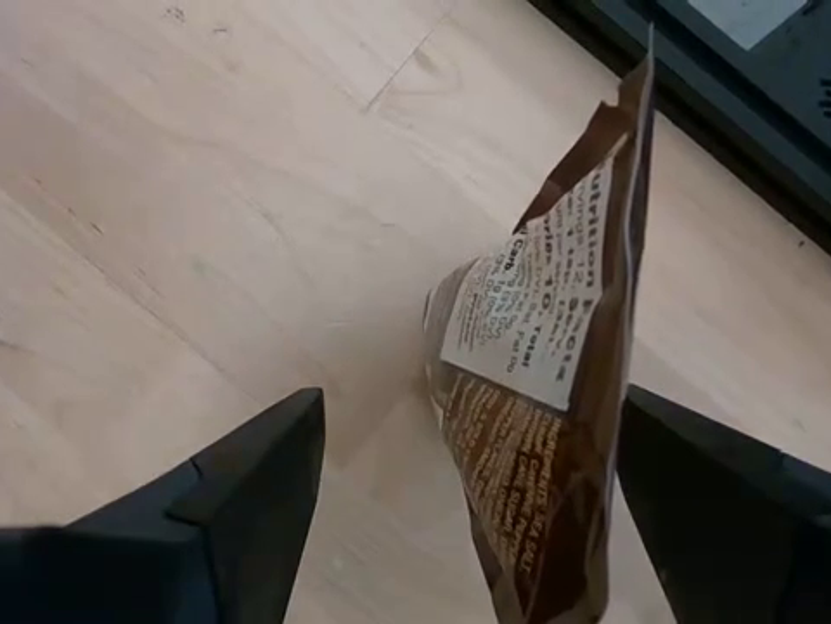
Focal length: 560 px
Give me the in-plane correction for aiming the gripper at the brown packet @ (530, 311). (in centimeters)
Move 1.0 centimeters to the right and 2.3 centimeters up.
